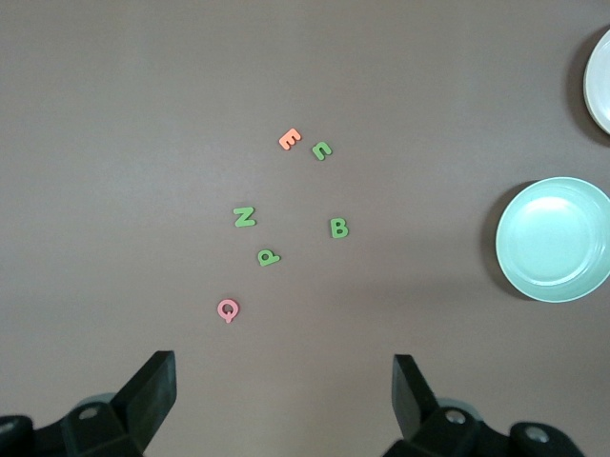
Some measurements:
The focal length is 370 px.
> For this image, determine the depth of the mint green plate at (555, 239). In m, please. No need to be exact.
0.59 metres
> How much is the distance from the spot at (186, 208) to the mint green plate at (555, 239) in m? No need to be exact.
0.60 metres
> depth from camera for the spot at (520, 296)
In m, please. No need to be exact.
0.61 metres
> Depth reading at the spot at (95, 356) in m? No need to be exact.
0.61 metres
